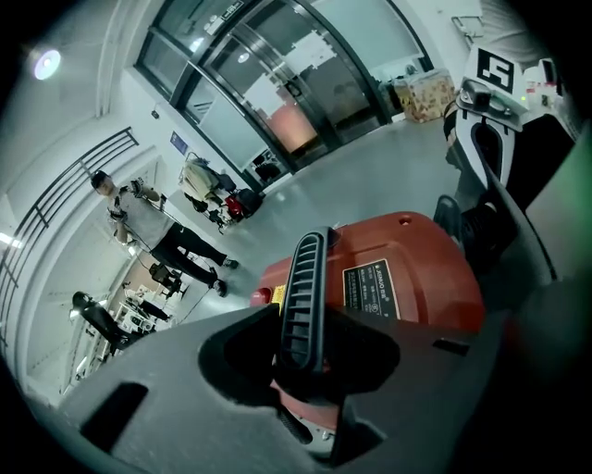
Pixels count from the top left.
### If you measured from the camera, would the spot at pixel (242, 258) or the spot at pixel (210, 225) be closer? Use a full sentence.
The nearer to the camera, of the spot at pixel (242, 258) and the spot at pixel (210, 225), is the spot at pixel (242, 258).

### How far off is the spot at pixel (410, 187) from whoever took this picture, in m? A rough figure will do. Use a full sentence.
The distance between the camera and the spot at pixel (410, 187) comes out to 0.6 meters.

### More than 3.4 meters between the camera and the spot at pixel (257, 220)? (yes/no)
no

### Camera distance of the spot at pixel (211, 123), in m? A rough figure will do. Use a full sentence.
In this image, the depth of the spot at pixel (211, 123) is roughly 1.9 meters.

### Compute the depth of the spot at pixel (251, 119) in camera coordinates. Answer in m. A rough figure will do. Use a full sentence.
The camera is separated from the spot at pixel (251, 119) by 1.7 meters.

